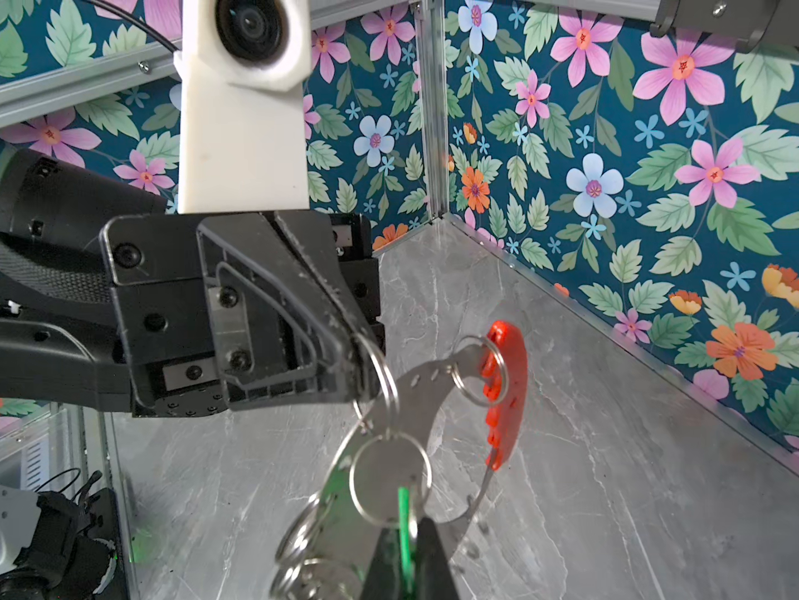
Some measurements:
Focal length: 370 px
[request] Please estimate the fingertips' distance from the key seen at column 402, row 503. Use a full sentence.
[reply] The key seen at column 402, row 503 is located 1.1 cm from the end effector's fingertips.
